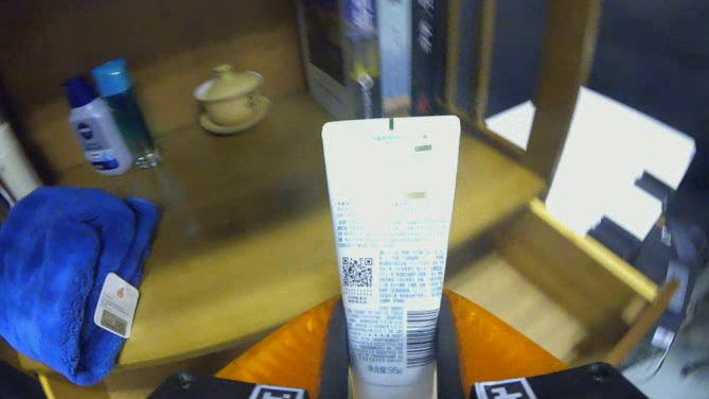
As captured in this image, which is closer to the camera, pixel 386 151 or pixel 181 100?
pixel 386 151

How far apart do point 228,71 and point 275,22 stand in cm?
9.5

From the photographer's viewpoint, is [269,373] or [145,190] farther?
[145,190]

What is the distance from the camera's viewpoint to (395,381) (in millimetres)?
123

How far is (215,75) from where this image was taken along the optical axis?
40.8 cm

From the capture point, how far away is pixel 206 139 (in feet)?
1.390

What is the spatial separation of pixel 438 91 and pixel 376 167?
33.2 centimetres

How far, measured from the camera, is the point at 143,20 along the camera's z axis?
1.002 feet

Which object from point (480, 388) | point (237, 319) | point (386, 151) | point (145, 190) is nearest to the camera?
point (480, 388)

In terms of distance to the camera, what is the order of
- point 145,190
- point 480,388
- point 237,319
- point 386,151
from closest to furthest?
point 480,388 < point 386,151 < point 237,319 < point 145,190

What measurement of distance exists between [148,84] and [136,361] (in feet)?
1.178

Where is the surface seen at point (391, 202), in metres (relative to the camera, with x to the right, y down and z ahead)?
(0.011, 0.001, 0.099)

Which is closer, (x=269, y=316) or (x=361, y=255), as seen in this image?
(x=361, y=255)

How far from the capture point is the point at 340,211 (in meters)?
0.102

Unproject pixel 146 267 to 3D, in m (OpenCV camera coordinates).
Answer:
(-0.201, 0.081, 0.286)

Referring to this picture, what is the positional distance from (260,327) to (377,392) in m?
0.150

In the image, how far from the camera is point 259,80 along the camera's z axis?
41.9 centimetres

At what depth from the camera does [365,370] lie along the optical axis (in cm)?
12.4

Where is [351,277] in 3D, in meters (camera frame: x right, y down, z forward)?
(-0.001, 0.029, 0.110)

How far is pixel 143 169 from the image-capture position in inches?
15.33

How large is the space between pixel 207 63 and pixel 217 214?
0.738 ft

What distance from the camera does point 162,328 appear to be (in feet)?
0.806

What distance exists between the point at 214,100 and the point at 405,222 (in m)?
0.381
